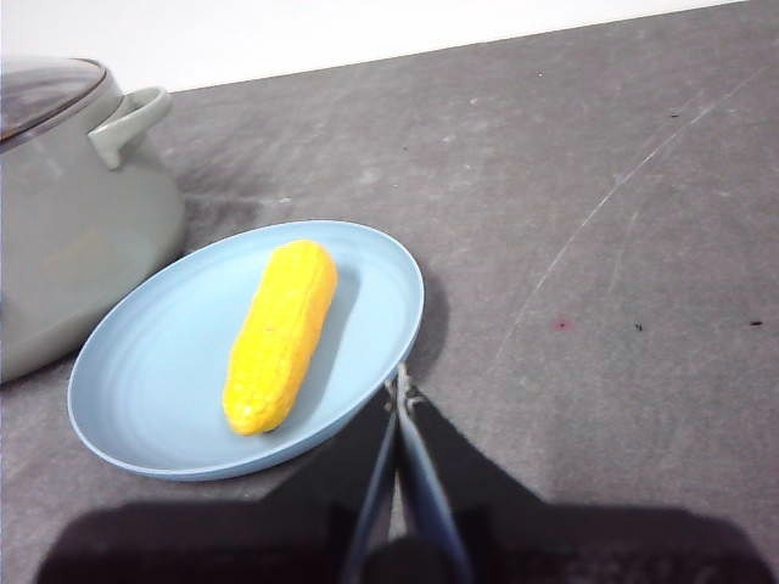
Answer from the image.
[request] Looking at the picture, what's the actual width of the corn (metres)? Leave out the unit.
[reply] 0.040
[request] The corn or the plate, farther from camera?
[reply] plate
